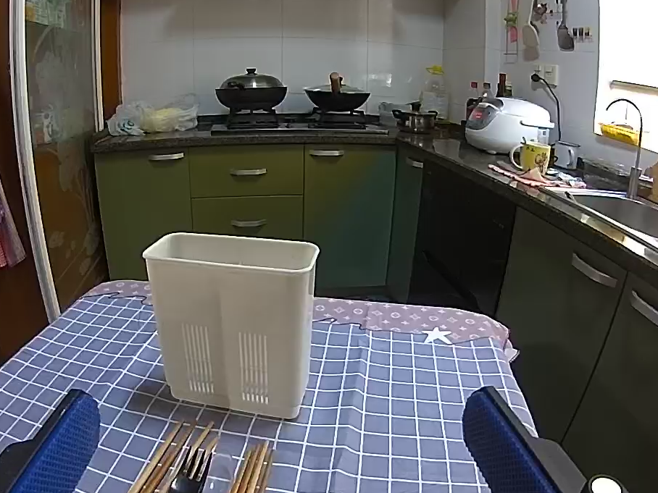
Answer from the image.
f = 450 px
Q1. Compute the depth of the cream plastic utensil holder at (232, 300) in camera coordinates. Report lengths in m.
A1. 0.358 m

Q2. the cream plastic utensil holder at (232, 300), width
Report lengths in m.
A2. 0.137 m

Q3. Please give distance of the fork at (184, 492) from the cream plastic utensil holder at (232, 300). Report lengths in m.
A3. 0.163 m

